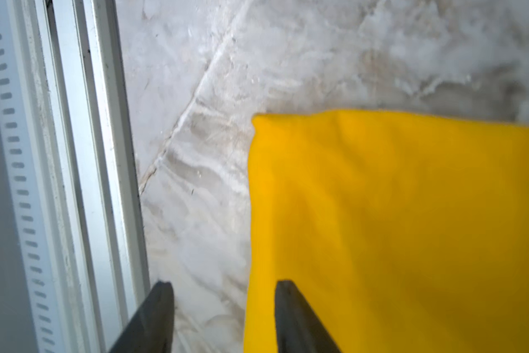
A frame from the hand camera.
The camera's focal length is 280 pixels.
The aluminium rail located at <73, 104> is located 173 mm from the end effector's fingertips.
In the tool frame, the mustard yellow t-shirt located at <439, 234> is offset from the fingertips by 87 mm to the right, 2 mm up and 25 mm forward.
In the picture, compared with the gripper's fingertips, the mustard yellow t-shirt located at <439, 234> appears higher.
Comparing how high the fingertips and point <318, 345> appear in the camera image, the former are higher.
